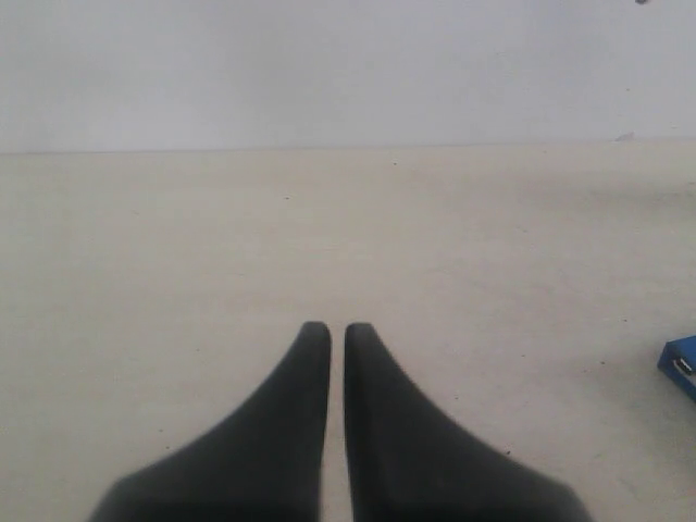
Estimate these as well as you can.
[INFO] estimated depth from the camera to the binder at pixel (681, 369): 14 inches.
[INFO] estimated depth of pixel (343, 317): 16 inches.
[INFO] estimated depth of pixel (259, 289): 17 inches.
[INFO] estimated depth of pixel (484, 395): 13 inches.
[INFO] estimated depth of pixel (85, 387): 14 inches.
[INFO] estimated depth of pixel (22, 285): 18 inches.
